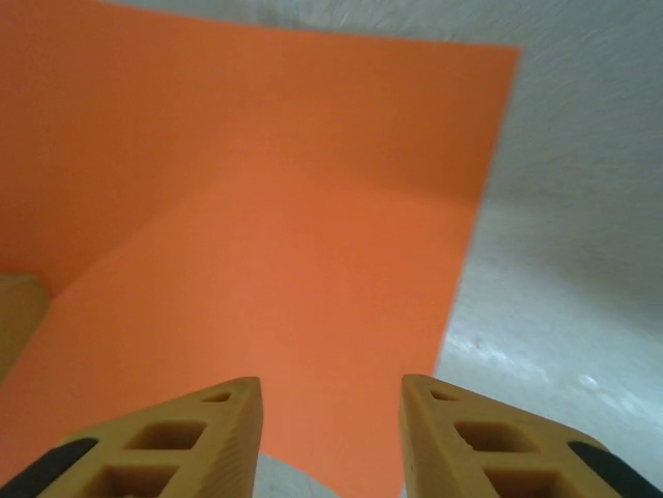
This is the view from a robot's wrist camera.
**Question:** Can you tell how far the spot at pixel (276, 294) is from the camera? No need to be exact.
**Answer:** It's about 7 in away.

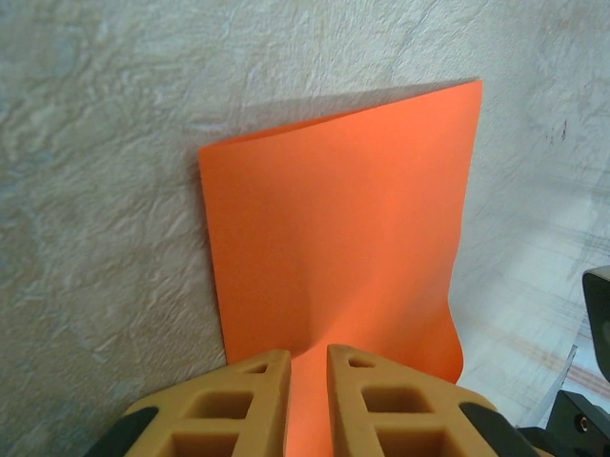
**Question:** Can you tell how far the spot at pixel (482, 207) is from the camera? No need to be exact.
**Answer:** It's about 6 in away.

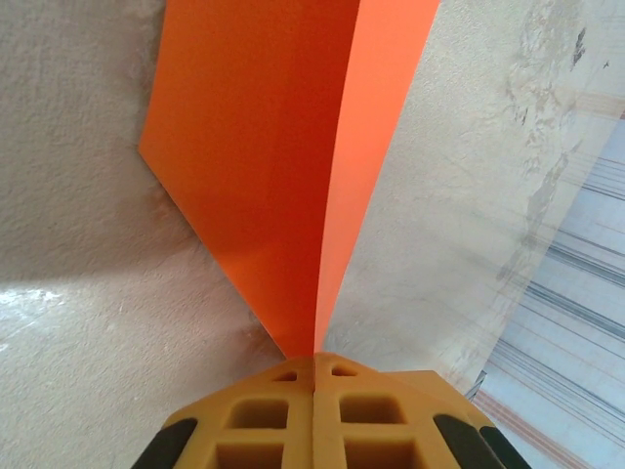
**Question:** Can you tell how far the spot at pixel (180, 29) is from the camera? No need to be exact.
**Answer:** It's about 3 in away.

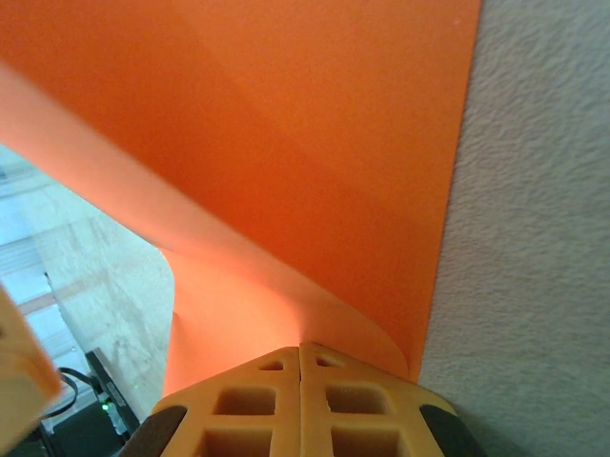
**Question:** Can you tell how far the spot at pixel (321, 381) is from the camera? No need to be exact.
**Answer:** It's about 3 in away.

